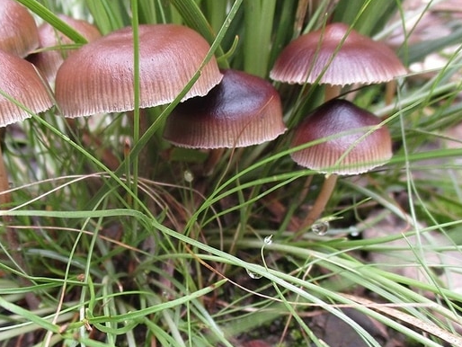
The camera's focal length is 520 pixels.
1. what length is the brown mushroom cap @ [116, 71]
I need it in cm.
4.1 centimetres
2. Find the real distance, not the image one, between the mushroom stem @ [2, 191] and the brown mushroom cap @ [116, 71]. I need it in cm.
4.8 centimetres
